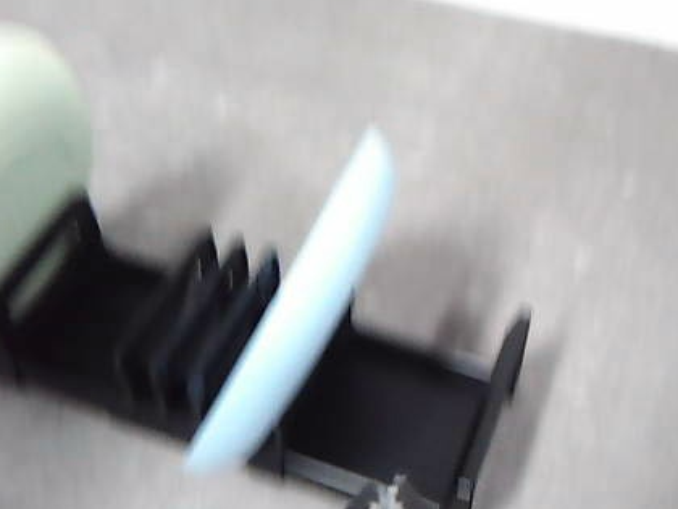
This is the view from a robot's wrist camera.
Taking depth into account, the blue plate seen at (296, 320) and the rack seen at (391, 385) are 19 cm apart.
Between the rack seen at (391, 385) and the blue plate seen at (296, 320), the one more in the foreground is the blue plate.
